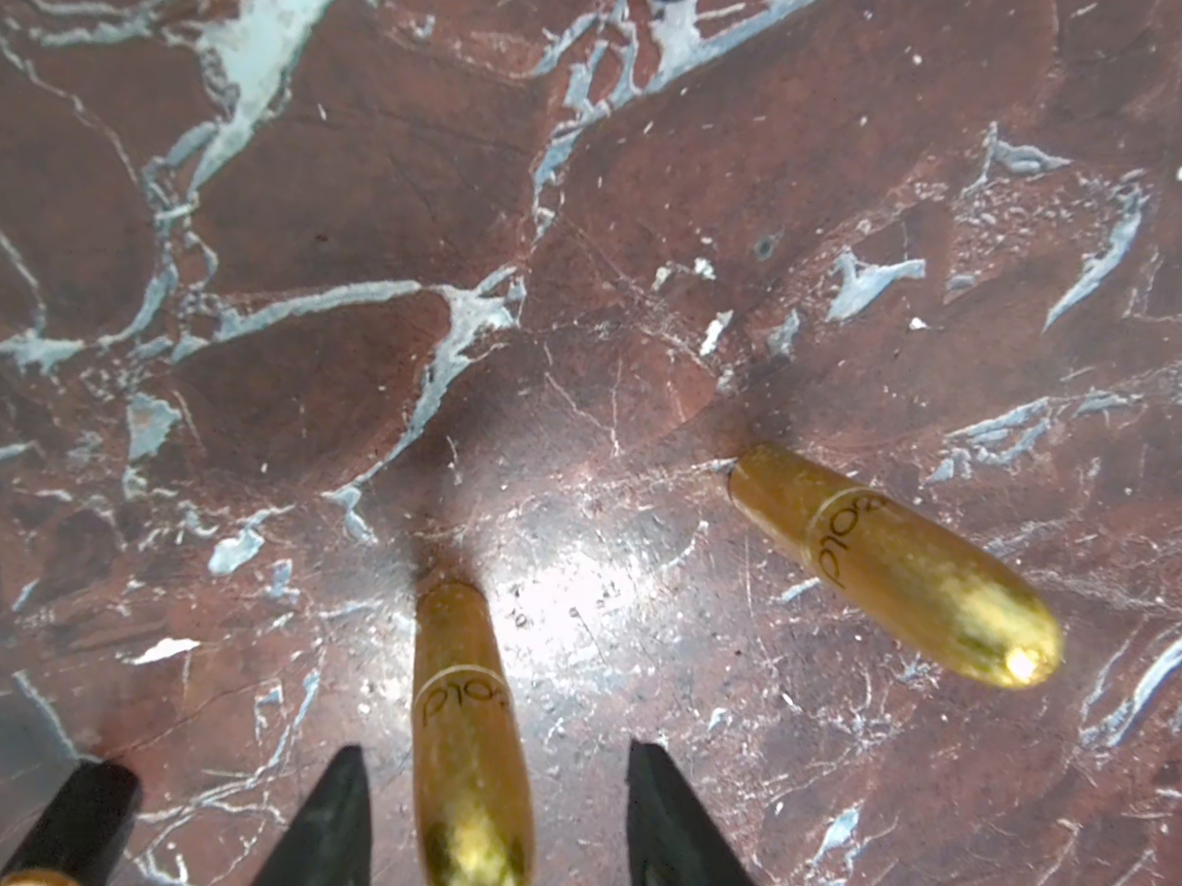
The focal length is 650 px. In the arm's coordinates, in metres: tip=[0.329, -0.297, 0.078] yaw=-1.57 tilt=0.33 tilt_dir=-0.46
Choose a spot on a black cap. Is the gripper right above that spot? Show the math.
Black cap: pixel (82, 831)
Spot straight below the gripper: (488, 722)
Error right in the image: about -0.081 m
Error up in the image: about -0.040 m
Image right, in the arm's axes = (cos(yaw), sin(yaw)) = (cos(-1.57), sin(-1.57)) = (0.001, -1.000)
Image up, in the arm's axes = (-sin(yaw), cos(yaw)) = (1.000, 0.001)
Move = error right * image right + error up * image up = -0.081 * (0.001, -1.000) + (-0.040) * (1.000, 0.001) = (-0.040, 0.081) m
New position = tip + move = (0.329, -0.297) + (-0.040, 0.081) = (0.289, -0.216) m
Length of the move = sqrt((-0.040)^2 + 0.081^2) = 0.090 m
Lined up (within 0.02 m)? 0.090 >= 0.02, so no
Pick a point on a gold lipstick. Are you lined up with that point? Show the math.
Gold lipstick: pixel (904, 567)
Spot straight below the gripper: (488, 722)
Error right in the image: about 0.067 m
Error up in the image: about 0.023 m
Image right, in the arm's axes = (cos(yaw), sin(yaw)) = (cos(-1.57), sin(-1.57)) = (0.001, -1.000)
Image up, in the arm's axes = (-sin(yaw), cos(yaw)) = (1.000, 0.001)
Move = error right * image right + error up * image up = 0.067 * (0.001, -1.000) + 0.023 * (1.000, 0.001) = (0.023, -0.067) m
New position = tip + move = (0.329, -0.297) + (0.023, -0.067) = (0.352, -0.364) m
Length of the move = sqrt(0.023^2 + (-0.067)^2) = 0.071 m
Lined up (within 0.02 m)? 0.071 >= 0.02, so no
